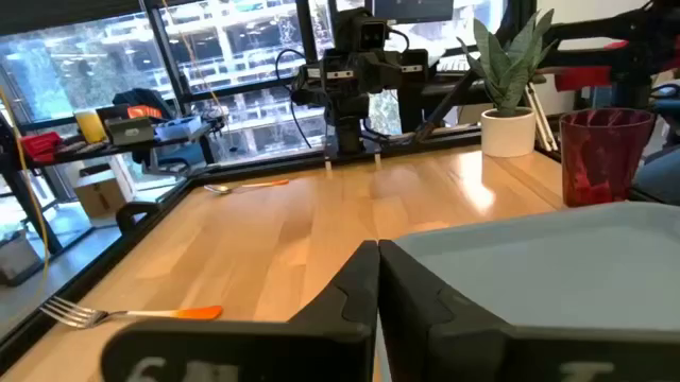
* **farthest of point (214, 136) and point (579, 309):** point (214, 136)
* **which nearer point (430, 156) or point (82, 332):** point (82, 332)
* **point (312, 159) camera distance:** 31.1 inches
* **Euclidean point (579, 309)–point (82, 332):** 19.9 inches
